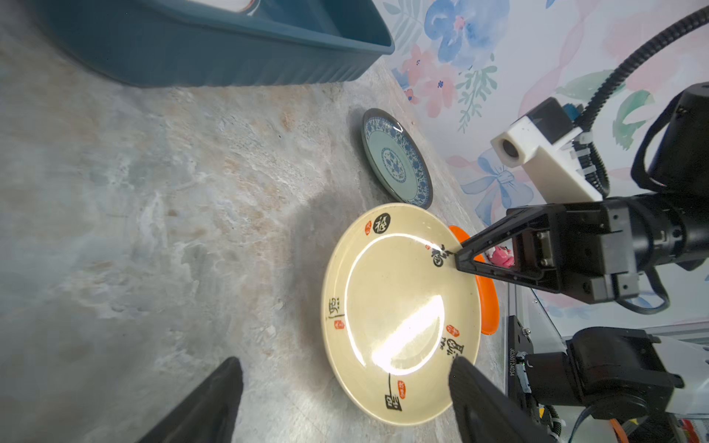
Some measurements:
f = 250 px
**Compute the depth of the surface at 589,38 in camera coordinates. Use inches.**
It's about 16.0 in away.

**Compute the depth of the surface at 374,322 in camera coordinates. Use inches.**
It's about 7.7 in away.

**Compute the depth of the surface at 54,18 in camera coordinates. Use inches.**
It's about 4.6 in away.

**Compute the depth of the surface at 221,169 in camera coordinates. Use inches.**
It's about 7.0 in away.

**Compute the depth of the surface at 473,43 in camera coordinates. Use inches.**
It's about 18.9 in away.

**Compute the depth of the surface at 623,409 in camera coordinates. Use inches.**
It's about 11.2 in away.

